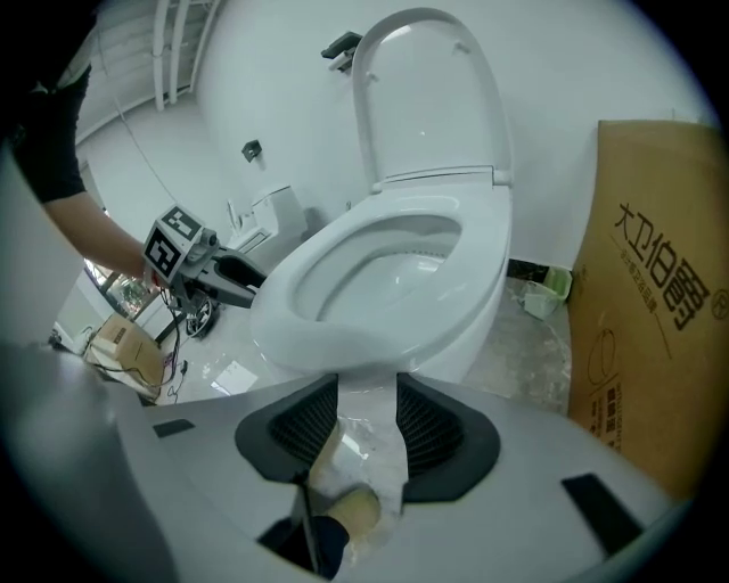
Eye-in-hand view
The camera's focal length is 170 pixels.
The camera is separated from the point at 404,246 by 17.1in.
Measured from the camera, the point at 415,180 is 15.6in away.
The point at 305,172 is at a depth of 38.5in.
